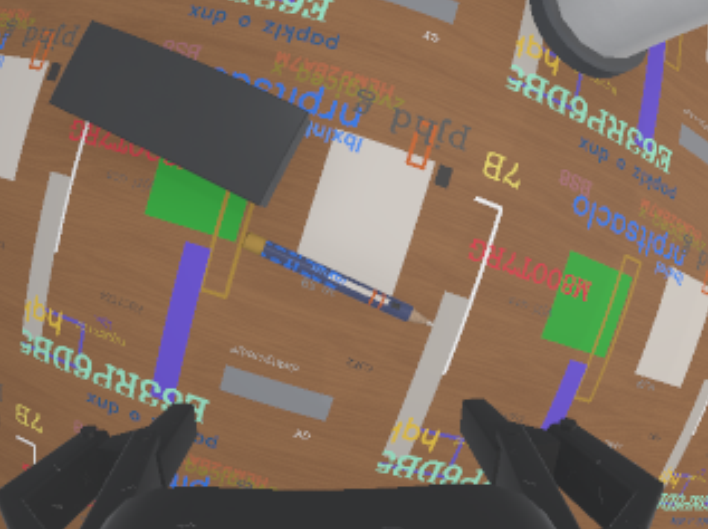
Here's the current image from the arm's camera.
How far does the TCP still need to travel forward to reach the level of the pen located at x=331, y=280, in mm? Roughly 129 millimeters ahead of the tips.
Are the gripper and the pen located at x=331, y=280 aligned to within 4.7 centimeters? yes
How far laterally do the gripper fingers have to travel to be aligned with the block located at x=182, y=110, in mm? Around 74 millimeters left.
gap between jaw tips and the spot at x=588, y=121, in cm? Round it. Around 25 centimeters to the spot at x=588, y=121.
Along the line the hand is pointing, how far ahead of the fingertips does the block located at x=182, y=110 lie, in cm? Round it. Around 11 centimeters forward.
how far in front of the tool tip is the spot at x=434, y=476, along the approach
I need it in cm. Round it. Still 14 centimeters.
